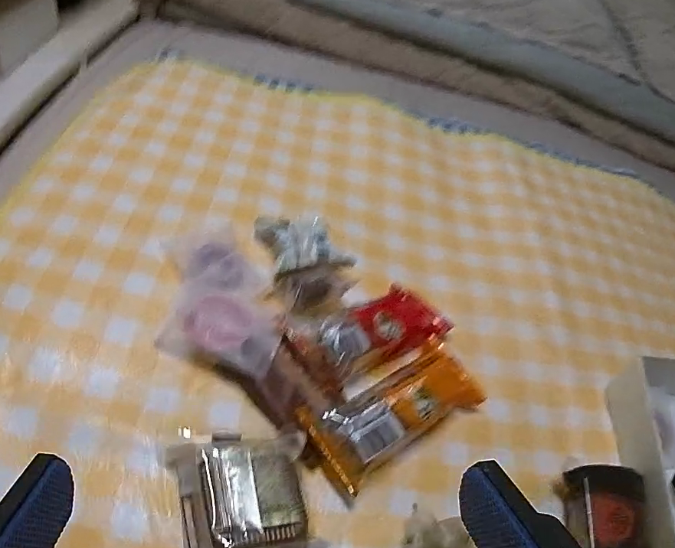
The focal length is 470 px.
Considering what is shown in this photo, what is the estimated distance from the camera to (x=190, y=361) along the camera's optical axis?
30.8 centimetres

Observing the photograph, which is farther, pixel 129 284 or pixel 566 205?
pixel 566 205

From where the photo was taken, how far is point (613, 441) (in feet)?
1.181

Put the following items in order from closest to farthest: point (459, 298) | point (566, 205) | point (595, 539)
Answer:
point (595, 539) → point (459, 298) → point (566, 205)

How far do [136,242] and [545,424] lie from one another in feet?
1.183

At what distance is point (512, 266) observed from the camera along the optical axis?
483 millimetres

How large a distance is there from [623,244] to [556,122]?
255 millimetres

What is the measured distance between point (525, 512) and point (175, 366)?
0.260 metres

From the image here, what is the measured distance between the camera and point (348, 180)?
1.637ft

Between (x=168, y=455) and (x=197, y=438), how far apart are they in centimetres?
2.1

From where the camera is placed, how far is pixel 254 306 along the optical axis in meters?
0.353

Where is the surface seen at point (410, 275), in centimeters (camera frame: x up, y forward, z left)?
(-0.1, 43.3, -6.5)

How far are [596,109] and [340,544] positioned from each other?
0.772 m

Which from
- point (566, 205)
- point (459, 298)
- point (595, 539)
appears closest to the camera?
point (595, 539)

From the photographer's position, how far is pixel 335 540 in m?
0.254

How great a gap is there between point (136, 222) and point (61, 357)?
0.455 feet

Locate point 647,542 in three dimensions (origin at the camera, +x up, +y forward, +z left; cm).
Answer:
(-20.1, 28.3, -25.6)

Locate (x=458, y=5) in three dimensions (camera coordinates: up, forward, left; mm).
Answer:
(446, 710, -216)

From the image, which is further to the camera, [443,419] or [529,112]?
[529,112]

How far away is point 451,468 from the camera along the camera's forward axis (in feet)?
1.012

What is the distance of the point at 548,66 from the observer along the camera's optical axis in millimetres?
705

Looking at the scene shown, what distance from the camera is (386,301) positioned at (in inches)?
14.83

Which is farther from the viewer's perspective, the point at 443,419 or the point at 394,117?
the point at 394,117
